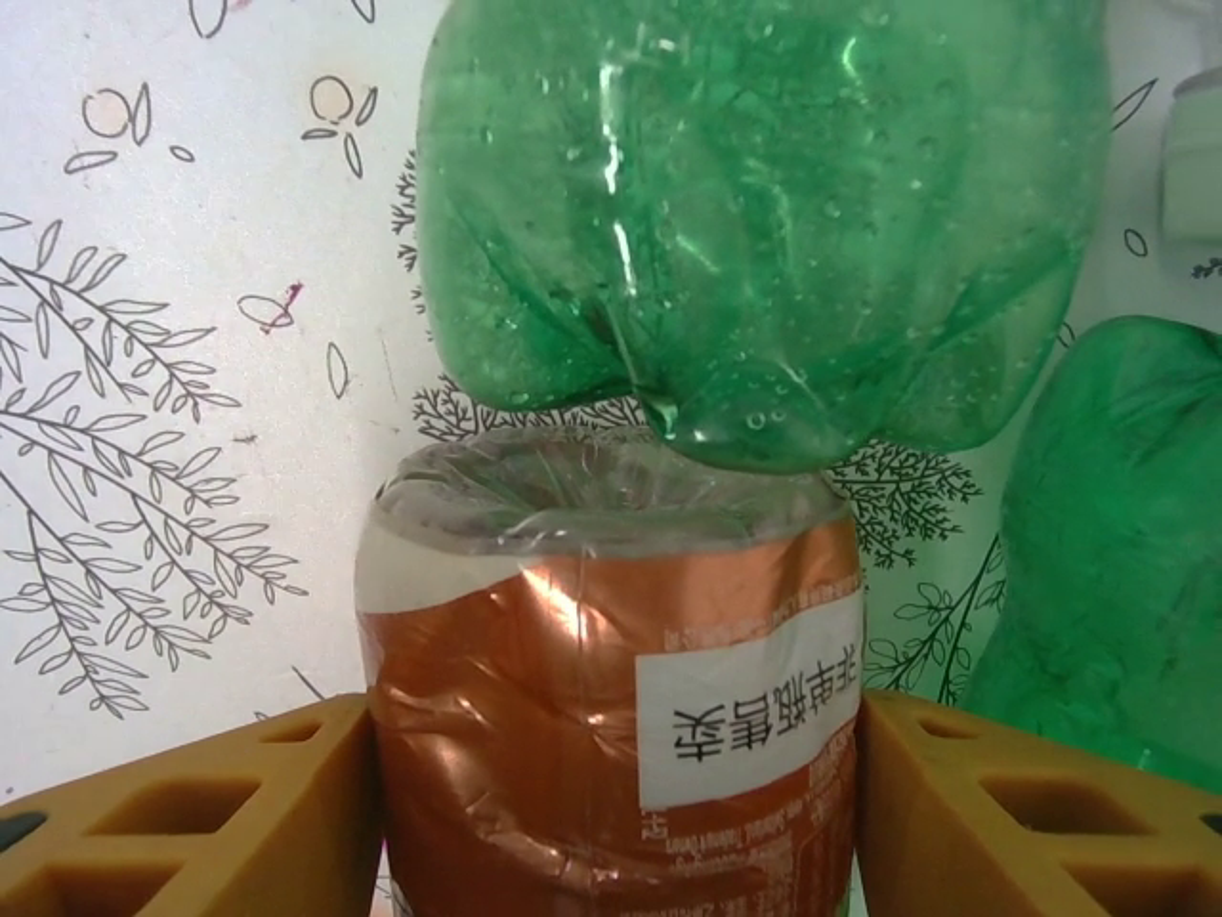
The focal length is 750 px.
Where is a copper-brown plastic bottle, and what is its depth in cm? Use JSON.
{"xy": [611, 640], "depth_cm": 6.3}
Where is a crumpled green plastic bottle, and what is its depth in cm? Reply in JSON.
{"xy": [764, 211], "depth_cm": 5.4}
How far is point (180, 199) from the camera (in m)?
0.099
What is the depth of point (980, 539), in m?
0.120
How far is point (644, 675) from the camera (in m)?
0.063
